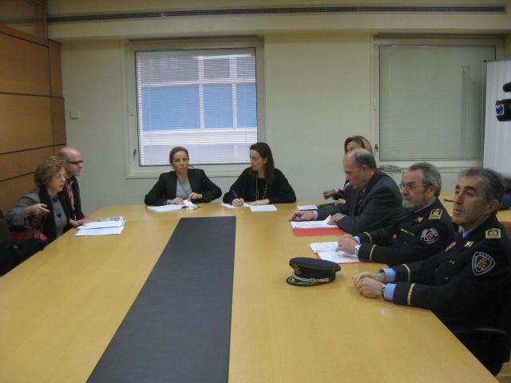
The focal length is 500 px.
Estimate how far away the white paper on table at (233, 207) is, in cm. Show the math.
Edge pixels: (222, 206), (250, 205)
Physical span ≈ 24.9 cm
Span in pixels = sqrt((250 - 222)^2 + (206 - 205)^2) = 28 px
Depth = focal length * physical span / span in pixels = 500 * 24.9 / 28 = 444.6 cm
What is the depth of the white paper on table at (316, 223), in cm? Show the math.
Edge pixels: (291, 226), (335, 225)
Physical span ≈ 31.6 cm
Span in pixels = sqrt((335 - 291)^2 + (226 - 225)^2) = 44 px
Depth = focal length * physical span / span in pixels = 500 * 31.6 / 44 = 359.1 cm
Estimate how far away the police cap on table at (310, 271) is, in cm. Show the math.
Edge pixels: (288, 264), (340, 270)
Physical span ≈ 23.4 cm
Span in pixels = sqrt((340 - 288)^2 + (270 - 264)^2) = 52 px
Depth = focal length * physical span / span in pixels = 500 * 23.4 / 52 = 225.0 cm
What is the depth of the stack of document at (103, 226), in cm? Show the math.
Edge pixels: (76, 229), (124, 225)
Physical span ≈ 35.2 cm
Span in pixels = sqrt((124 - 76)^2 + (229 - 225)^2) = 48 px
Depth = focal length * physical span / span in pixels = 500 * 35.2 / 48 = 366.7 cm
